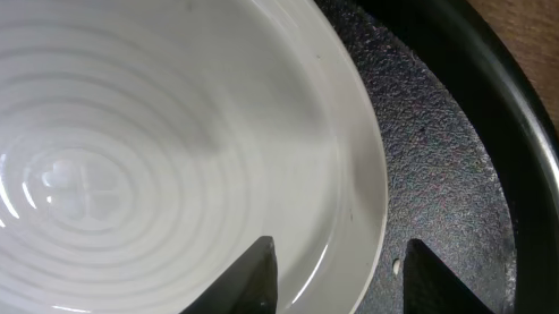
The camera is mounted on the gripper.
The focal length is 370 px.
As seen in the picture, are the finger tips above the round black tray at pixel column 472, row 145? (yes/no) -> no
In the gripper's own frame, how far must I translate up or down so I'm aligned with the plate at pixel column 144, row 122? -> up: 0.024 m
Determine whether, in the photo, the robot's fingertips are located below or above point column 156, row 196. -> below
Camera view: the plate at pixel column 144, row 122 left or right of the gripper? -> left
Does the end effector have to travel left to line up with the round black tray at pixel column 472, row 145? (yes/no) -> no
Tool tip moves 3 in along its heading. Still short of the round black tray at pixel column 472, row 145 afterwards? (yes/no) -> no
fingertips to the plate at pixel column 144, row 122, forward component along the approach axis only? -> 0.029 m
